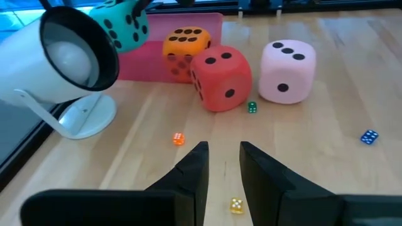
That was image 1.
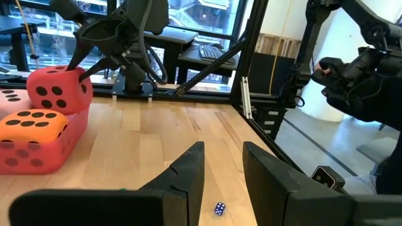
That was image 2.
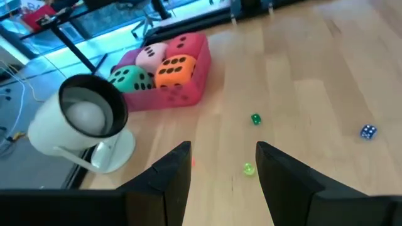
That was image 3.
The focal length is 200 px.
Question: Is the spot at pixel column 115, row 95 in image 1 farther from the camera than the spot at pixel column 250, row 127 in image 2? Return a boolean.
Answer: false

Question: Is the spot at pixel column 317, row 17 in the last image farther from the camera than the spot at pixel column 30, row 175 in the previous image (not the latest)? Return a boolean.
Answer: true

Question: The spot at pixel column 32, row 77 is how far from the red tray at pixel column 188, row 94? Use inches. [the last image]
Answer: about 156.7in

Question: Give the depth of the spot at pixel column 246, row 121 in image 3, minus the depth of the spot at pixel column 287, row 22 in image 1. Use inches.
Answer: -7.3in

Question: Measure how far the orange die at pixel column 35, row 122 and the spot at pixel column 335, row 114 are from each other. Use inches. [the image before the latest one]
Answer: about 142.5in

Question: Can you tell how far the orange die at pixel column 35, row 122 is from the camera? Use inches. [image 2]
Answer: about 13.0in

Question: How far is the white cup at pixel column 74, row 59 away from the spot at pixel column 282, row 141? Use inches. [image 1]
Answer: about 12.7in

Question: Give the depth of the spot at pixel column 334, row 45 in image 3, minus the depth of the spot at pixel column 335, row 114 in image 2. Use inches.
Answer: -105.1in

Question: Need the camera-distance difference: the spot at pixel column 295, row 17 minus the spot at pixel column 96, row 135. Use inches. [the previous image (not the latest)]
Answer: about 111.4in

